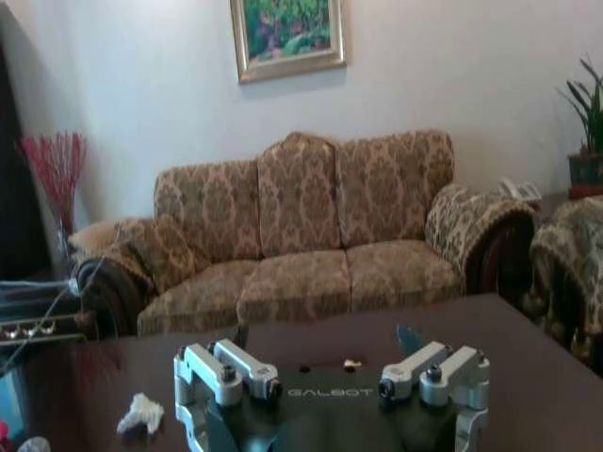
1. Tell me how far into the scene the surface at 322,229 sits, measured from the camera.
196 cm from the camera.
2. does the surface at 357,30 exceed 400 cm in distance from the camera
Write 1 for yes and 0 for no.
0
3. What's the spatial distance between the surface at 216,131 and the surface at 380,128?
Approximately 121 cm.
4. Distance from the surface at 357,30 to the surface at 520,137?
128 cm
